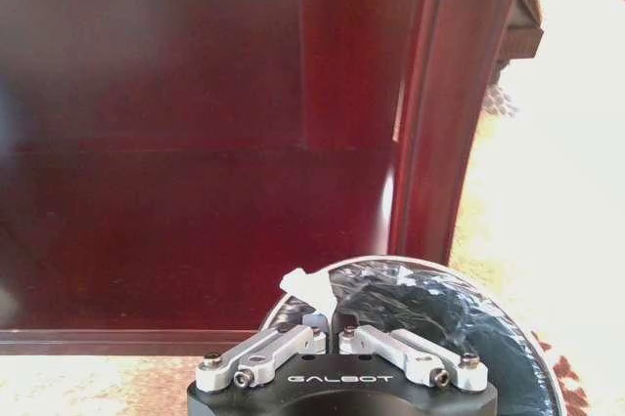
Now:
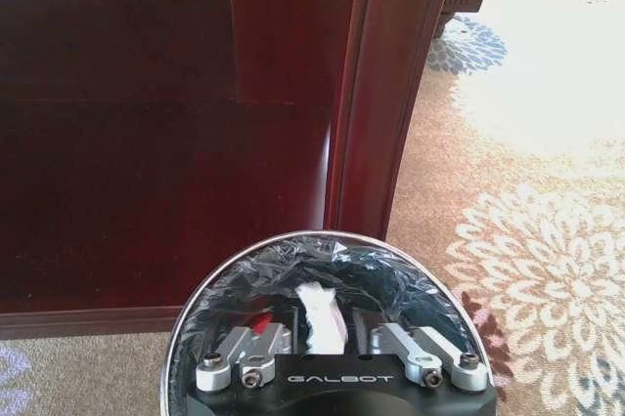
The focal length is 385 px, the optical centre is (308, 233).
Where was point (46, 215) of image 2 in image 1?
[138, 246]
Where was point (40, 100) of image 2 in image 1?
[137, 150]
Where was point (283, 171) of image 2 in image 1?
[345, 210]
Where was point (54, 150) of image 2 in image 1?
[146, 192]
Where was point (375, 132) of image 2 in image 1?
[436, 169]
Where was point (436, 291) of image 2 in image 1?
[501, 314]
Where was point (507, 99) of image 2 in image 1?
[570, 139]
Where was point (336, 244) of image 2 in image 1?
[401, 268]
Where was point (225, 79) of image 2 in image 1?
[293, 128]
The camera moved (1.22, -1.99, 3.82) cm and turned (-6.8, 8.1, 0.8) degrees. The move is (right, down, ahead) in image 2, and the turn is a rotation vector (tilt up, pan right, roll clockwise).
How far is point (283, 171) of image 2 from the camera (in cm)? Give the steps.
In image 1: (345, 210)
Lens distortion: small
Without the rotation = (345, 210) rotated by (6.8, -8.1, -0.8) degrees = (290, 164)
Parallax in x = 290 − 283 = 7 px, too small to triangulate
Estimated depth ≈ 66.0 cm
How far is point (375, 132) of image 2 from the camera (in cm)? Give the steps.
In image 1: (436, 169)
Lens distortion: small
Without the rotation = (436, 169) rotated by (6.8, -8.1, -0.8) degrees = (379, 123)
Parallax in y = 123 − 132 = -9 px, too small to triangulate
Estimated depth ≈ 36.0 cm
